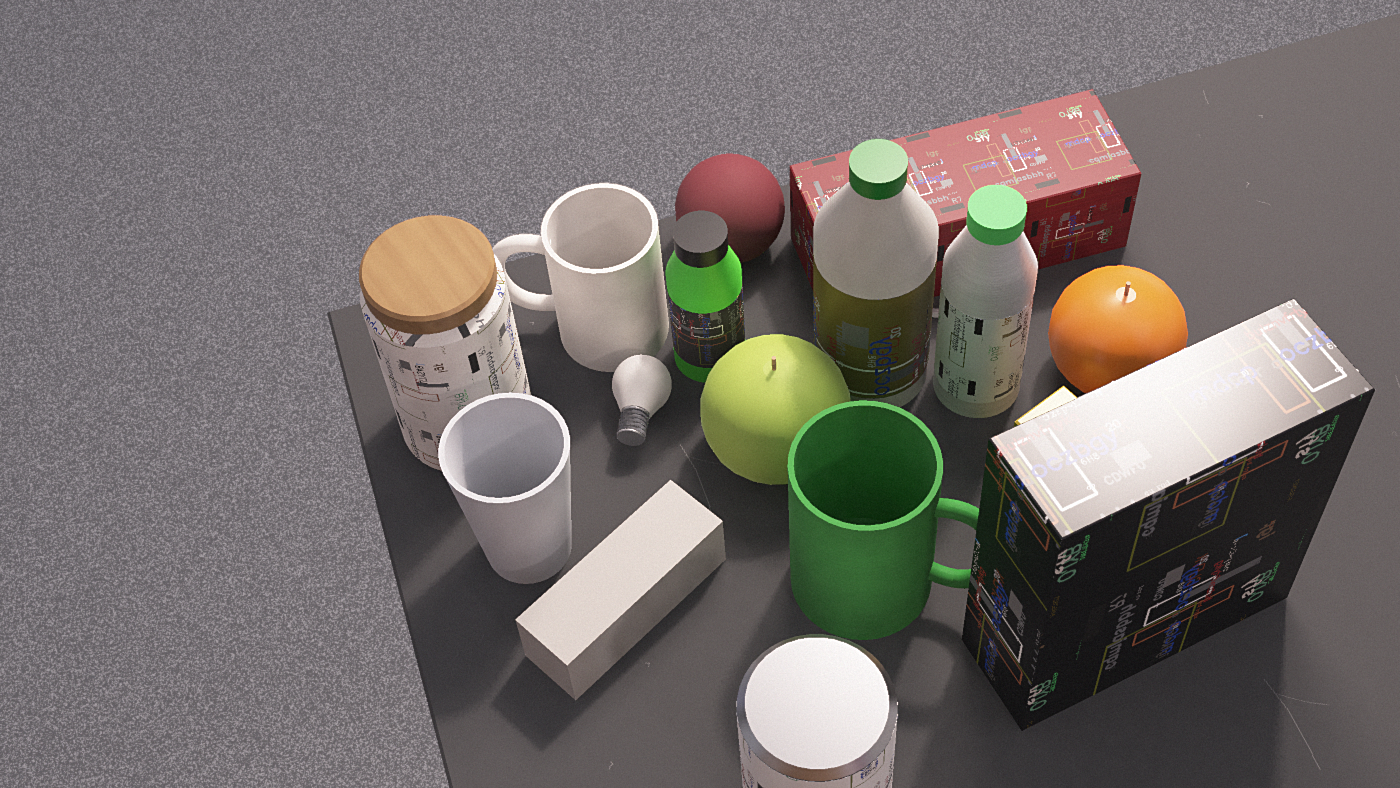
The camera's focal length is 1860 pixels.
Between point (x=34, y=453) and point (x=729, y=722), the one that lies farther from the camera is point (x=34, y=453).
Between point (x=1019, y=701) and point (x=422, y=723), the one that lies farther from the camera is point (x=422, y=723).
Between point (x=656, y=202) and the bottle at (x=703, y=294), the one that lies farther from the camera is point (x=656, y=202).
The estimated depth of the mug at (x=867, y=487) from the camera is 100 centimetres.
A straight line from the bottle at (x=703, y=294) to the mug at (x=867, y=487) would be 14 centimetres long.
